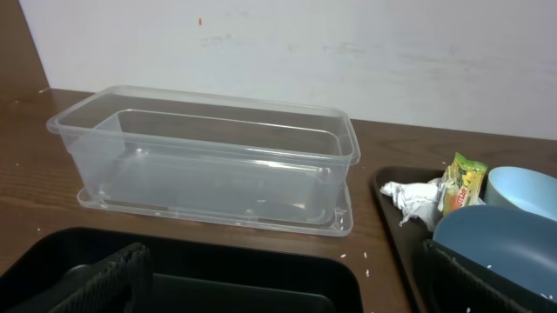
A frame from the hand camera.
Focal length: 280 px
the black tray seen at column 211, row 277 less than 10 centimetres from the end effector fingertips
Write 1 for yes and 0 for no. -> 0
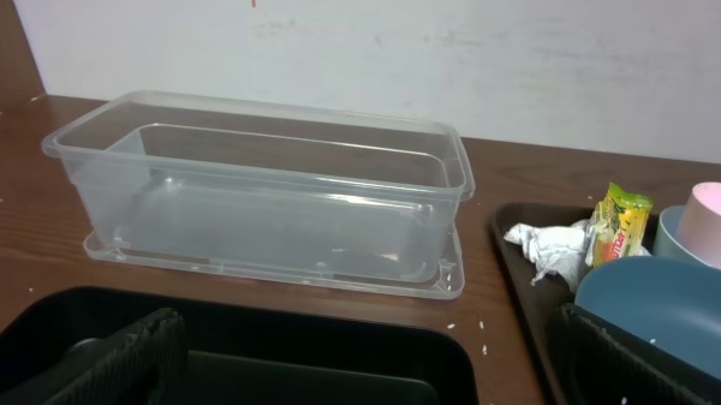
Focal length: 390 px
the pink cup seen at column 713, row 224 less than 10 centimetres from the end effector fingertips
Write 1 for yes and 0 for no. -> 0
